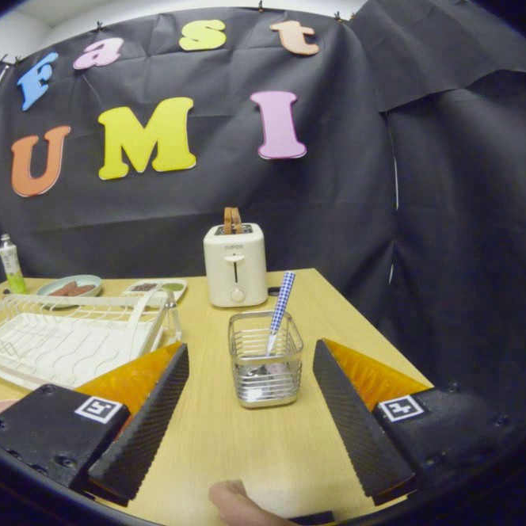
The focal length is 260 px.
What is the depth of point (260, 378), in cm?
22.3
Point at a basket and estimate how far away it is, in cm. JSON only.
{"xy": [264, 372], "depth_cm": 22.5}
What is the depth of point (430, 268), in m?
0.656
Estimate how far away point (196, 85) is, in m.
0.716
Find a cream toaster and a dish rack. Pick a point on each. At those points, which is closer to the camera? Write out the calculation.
Cream toaster: at (233, 247), depth ~ 48.7 cm
Dish rack: at (64, 341), depth ~ 31.5 cm
Compare the depths: 31.5 < 48.7
Closer: dish rack
